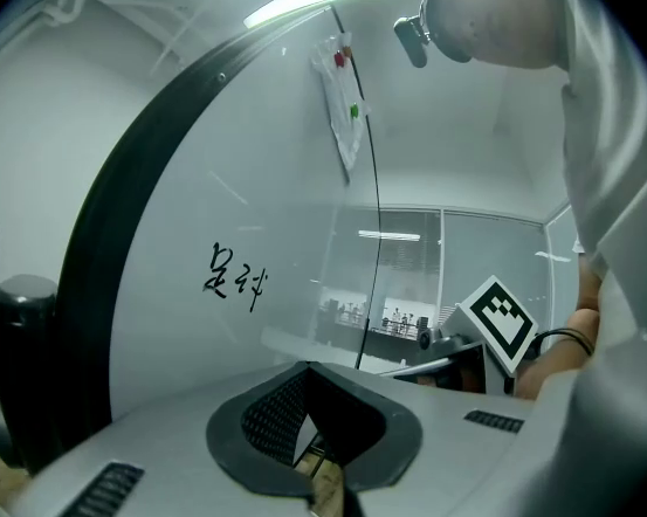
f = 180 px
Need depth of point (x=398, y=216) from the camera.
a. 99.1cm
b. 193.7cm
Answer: b. 193.7cm
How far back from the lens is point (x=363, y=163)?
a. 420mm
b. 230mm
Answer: a. 420mm
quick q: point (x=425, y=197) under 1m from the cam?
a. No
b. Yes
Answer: a. No
